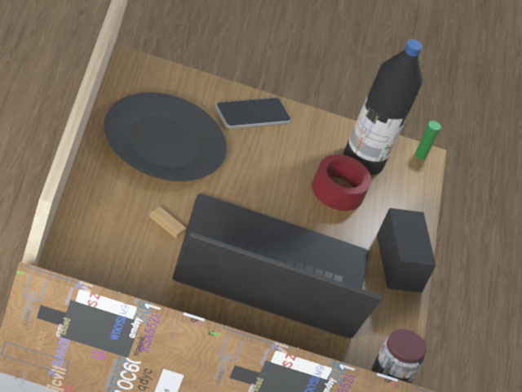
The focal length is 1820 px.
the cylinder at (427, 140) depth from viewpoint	3.68 m.
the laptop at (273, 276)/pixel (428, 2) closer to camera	The laptop at (273, 276).
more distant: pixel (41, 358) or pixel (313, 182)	Pixel (313, 182).
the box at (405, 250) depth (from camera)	3.39 m.
